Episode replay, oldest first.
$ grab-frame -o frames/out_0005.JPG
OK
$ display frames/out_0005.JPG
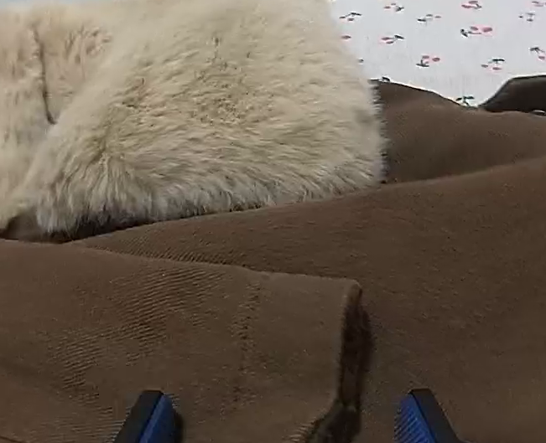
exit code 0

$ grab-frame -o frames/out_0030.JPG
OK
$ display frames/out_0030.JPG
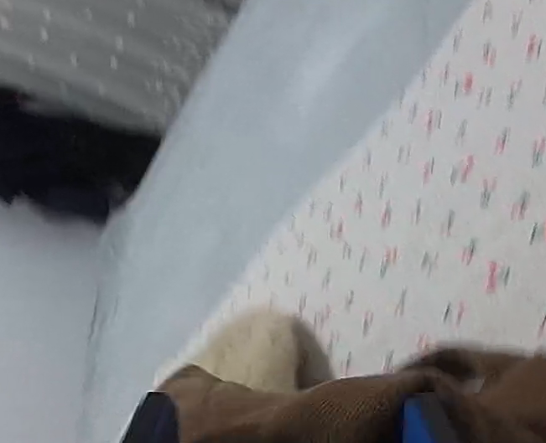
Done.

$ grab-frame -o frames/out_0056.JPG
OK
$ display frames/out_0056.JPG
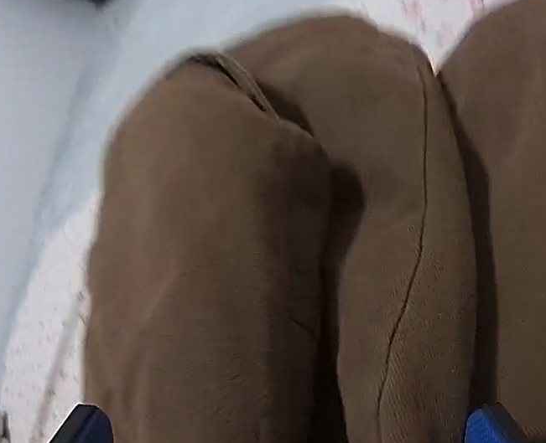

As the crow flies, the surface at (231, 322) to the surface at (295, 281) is 2 cm.
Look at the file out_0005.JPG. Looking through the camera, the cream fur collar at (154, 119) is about 15 cm away.
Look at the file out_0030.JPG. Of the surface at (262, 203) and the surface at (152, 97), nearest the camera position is the surface at (262, 203).
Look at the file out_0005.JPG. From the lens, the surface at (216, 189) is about 14 cm away.
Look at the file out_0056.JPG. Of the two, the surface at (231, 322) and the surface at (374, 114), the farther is the surface at (374, 114).
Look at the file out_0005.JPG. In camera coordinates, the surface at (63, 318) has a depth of 12 cm.
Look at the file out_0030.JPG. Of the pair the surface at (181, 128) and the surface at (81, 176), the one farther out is the surface at (81, 176).
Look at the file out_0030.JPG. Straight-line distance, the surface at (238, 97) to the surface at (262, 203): 35 cm.
